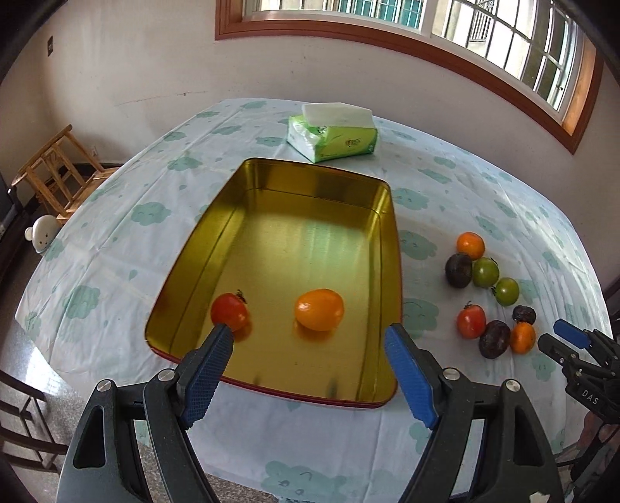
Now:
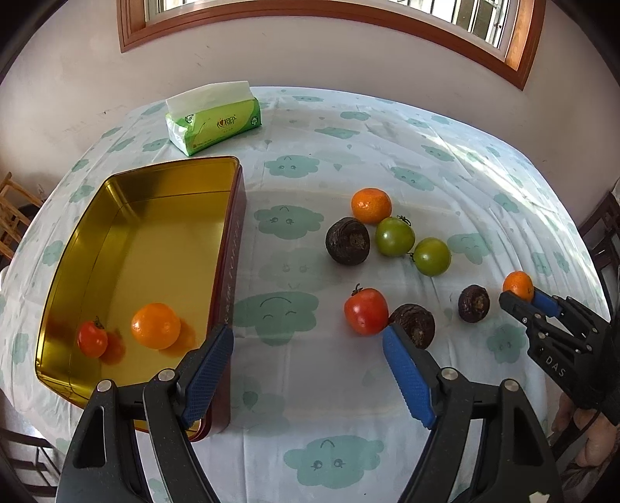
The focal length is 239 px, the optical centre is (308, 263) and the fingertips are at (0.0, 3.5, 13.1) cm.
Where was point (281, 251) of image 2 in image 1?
[412, 268]
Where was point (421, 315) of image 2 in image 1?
[505, 328]
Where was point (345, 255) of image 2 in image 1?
[459, 279]
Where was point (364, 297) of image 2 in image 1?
[473, 310]
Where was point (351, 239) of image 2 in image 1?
[464, 268]
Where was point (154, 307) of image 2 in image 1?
[325, 293]
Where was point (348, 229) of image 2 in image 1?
[464, 260]
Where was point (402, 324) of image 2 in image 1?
[493, 333]
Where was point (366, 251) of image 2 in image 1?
[469, 279]
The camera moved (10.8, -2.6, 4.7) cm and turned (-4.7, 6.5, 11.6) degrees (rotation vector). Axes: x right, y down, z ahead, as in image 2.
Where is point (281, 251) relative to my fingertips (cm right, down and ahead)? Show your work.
Match in image 1: (412, 268)
Lens distortion: too large to triangulate
Estimated depth ≈ 21.3 cm
Right of the camera = (x - centre x) · depth / focal length = (281 - 308) · 21.3 / 239 = -2.4 cm
Down from the camera = (y - centre y) · depth / focal length = (251 - 263) · 21.3 / 239 = -1.1 cm
From the fingertips = (right, down, depth) - fingertips = (-2.4, -1.1, 21.3) - (0.0, 3.5, 13.1) = (-2.4, -4.6, 8.2) cm
Between the fingers? no
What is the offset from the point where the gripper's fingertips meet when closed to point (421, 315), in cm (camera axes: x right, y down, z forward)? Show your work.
Match in image 1: (505, 328)
Lens distortion: too large to triangulate
Estimated depth ≈ 15.7 cm
Right of the camera ≈ 8.2 cm
Down from the camera ≈ 3.8 cm
From the fingertips = (right, down, depth) - fingertips = (8.2, 3.8, 15.7) - (0.0, 3.5, 13.1) = (8.2, 0.3, 2.6) cm
Between the fingers? no
